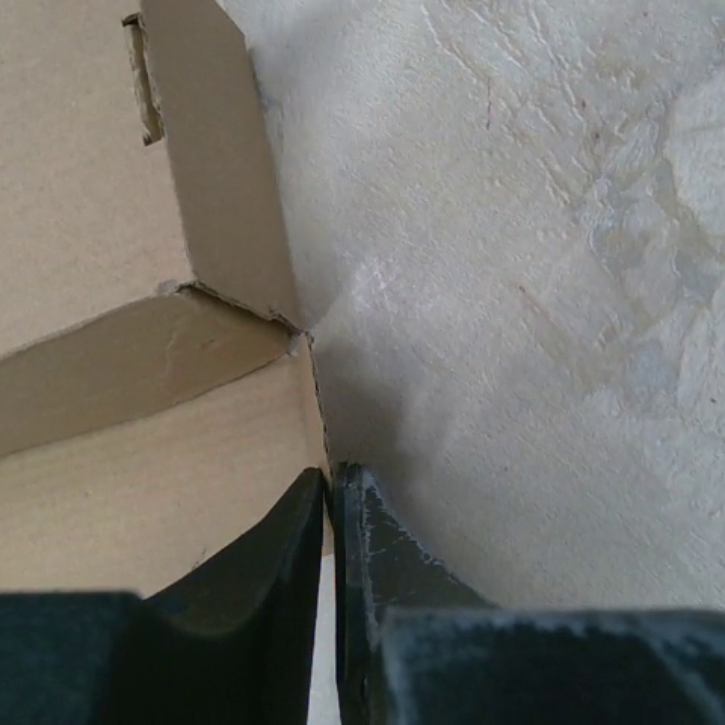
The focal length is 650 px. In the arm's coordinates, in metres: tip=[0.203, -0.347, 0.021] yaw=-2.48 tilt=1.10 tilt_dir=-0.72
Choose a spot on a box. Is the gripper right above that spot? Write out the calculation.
Box: pixel (23, 407)
Where the gripper would land: (351, 476)
Gap right in the image: about -0.071 m
Gap up in the image: about 0.015 m
Image right, in the arm's axes = (cos(yaw), sin(yaw)) = (cos(-2.48), sin(-2.48)) = (-0.789, -0.614)
Image up, in the arm's axes = (-sin(yaw), cos(yaw)) = (0.614, -0.789)
Move = gap right * image right + gap up * image up = -0.071 * (-0.789, -0.614) + 0.015 * (0.614, -0.789) = (0.065, 0.032) m
New position = tip + move = (0.203, -0.347) + (0.065, 0.032) = (0.268, -0.315) m
Distance to move = sqrt(0.065^2 + 0.032^2) = 0.072 m
Lined up (within 0.02 m)? 0.072 >= 0.02, so no
